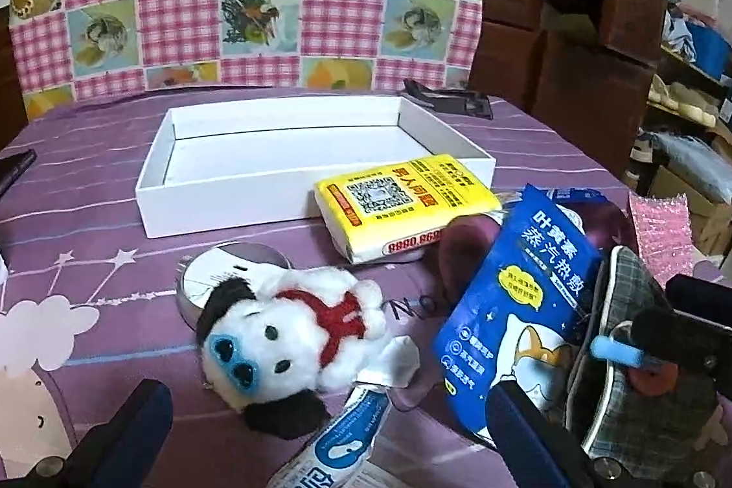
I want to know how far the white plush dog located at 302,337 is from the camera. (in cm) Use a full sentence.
From where the picture was taken, the white plush dog located at 302,337 is about 15.4 cm away.
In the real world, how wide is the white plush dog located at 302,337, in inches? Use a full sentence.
Measured across, the white plush dog located at 302,337 comes to 3.0 in.
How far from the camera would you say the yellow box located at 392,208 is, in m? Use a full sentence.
The yellow box located at 392,208 appears at a camera distance of 0.222 m.
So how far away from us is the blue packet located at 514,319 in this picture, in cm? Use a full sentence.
The range from the camera to the blue packet located at 514,319 is 16.2 cm.
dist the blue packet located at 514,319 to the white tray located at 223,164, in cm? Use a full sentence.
The distance of the blue packet located at 514,319 from the white tray located at 223,164 is about 28.8 cm.
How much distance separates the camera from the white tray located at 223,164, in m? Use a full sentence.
The depth of the white tray located at 223,164 is 0.352 m.
